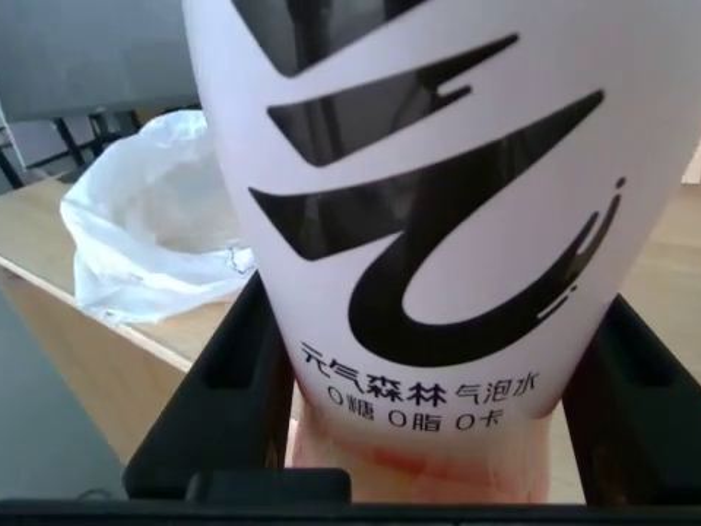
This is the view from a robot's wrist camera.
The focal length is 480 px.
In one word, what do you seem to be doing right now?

Grasping

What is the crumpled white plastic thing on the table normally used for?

Carrying or holding items

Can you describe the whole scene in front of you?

A container with a white label and bold black lettering is right in front of the camera, between the black jaws of the gripper. Behind it, a crumpled white plastic bag sits on a light wooden table. There is a large grey surface in the background at the upper left.

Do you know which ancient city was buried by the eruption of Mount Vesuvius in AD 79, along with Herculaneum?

Pompeii

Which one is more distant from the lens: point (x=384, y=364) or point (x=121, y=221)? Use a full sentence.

Measured from the camera, the farther of point (x=384, y=364) and point (x=121, y=221) is point (x=121, y=221).

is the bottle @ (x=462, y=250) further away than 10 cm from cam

no

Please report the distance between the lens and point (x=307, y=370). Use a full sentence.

Point (x=307, y=370) sits 8.7 cm from the camera.

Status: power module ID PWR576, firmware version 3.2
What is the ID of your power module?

PWR576

